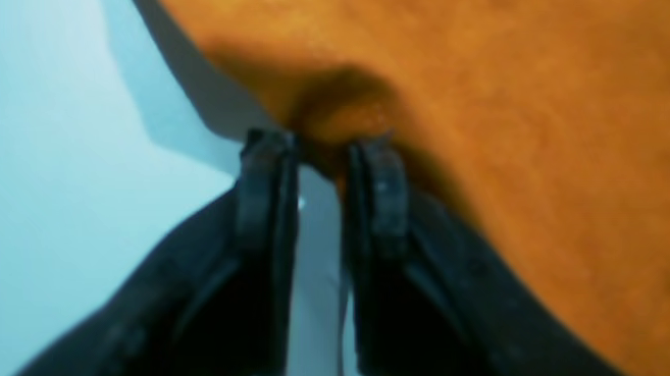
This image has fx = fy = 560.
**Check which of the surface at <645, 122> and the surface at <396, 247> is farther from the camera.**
The surface at <645, 122>.

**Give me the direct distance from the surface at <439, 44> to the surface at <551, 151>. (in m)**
Around 0.034 meters.

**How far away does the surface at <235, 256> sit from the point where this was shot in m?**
Around 0.083 meters.

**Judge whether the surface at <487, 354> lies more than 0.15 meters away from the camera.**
Nope.

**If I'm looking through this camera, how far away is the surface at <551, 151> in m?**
Around 0.124 meters.

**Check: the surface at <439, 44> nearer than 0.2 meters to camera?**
Yep.

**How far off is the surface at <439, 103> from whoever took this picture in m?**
Around 0.122 meters.

